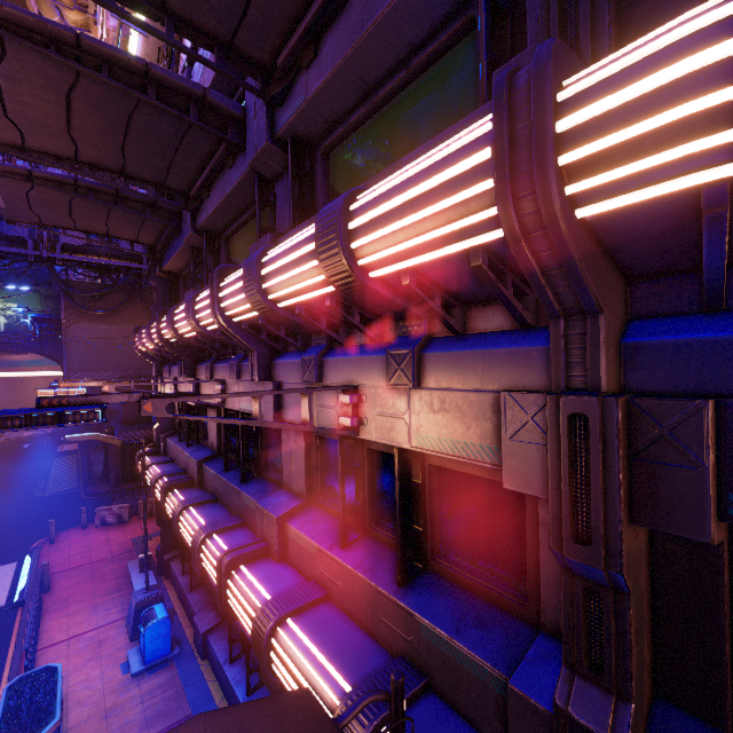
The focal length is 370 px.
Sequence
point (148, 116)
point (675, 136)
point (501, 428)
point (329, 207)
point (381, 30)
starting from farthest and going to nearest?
point (148, 116) > point (381, 30) > point (329, 207) > point (501, 428) > point (675, 136)

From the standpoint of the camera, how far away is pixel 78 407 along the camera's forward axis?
276cm

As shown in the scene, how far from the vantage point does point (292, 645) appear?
429cm

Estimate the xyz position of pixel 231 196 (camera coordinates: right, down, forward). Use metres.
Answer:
(-2.96, -3.74, 8.06)

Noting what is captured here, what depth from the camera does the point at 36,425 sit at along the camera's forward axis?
2.63 meters

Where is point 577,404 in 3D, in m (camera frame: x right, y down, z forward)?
(1.28, 0.23, 2.22)

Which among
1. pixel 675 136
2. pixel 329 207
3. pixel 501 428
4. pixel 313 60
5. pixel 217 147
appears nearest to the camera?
pixel 675 136

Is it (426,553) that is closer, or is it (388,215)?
(388,215)

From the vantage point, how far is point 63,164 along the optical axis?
61.2ft

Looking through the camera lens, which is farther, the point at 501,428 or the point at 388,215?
the point at 501,428

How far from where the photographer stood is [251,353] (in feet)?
20.9

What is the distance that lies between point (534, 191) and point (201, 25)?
5.75 m

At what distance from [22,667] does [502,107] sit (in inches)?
629

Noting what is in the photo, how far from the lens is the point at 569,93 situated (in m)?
1.81

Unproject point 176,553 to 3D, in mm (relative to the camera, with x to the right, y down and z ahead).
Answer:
(-7309, 7221, 14133)

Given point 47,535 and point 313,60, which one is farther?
point 47,535

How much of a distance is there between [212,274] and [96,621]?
12731 mm

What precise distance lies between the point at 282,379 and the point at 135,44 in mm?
11498

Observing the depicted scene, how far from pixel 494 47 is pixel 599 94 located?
2558 mm

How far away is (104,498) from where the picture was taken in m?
23.5

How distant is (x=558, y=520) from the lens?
2.34 m

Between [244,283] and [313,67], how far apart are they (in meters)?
3.23

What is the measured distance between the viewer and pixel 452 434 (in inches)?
132
